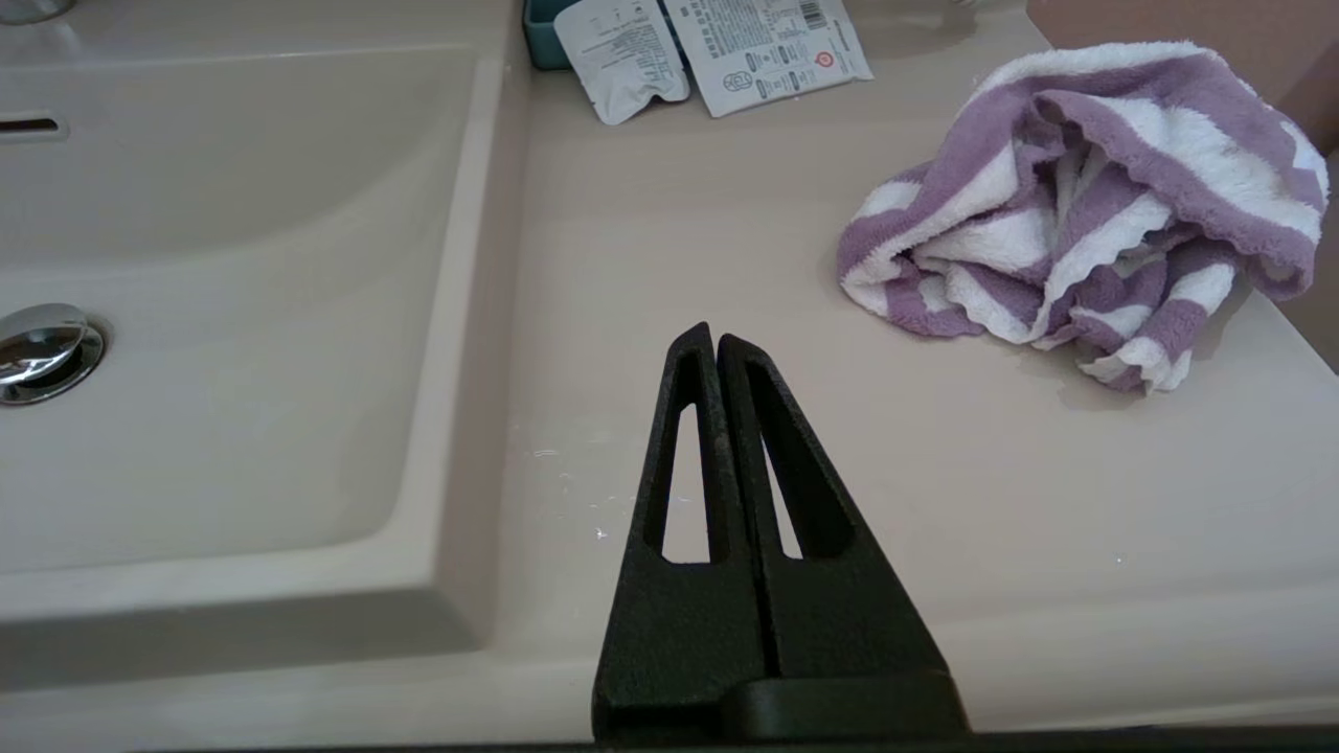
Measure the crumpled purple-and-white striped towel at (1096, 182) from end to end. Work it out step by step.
Physical size ≈ 13.3 cm
Edge pixels: (1052, 348), (1134, 43)
Size in pixels = √((1134 − 1052)² + (348 − 43)²) = 316 px
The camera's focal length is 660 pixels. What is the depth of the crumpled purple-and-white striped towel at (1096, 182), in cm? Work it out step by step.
Distance from the camera = focal length × physical size ÷ size in pixels = 660 × 13.3 ÷ 316 = 27.8 cm
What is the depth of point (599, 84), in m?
0.402
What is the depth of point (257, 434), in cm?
32.2
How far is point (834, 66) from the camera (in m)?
0.414
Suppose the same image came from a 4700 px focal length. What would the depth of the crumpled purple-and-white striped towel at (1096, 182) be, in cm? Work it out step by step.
Distance from the camera = focal length × physical size ÷ size in pixels = 4700 × 13.3 ÷ 316 = 197.8 cm
